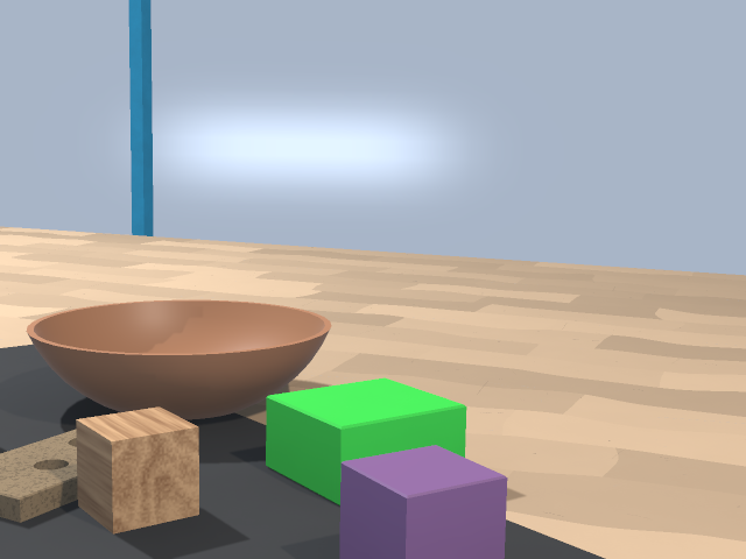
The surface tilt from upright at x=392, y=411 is 89 deg.
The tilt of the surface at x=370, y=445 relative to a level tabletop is 90 deg.
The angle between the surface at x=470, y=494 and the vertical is 0 deg.
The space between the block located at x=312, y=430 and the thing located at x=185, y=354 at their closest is 3.7 cm.
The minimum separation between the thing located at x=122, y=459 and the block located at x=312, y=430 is 4.3 cm.
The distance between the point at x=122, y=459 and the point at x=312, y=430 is 6.9 cm.
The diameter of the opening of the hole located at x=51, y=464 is 1.2 cm.
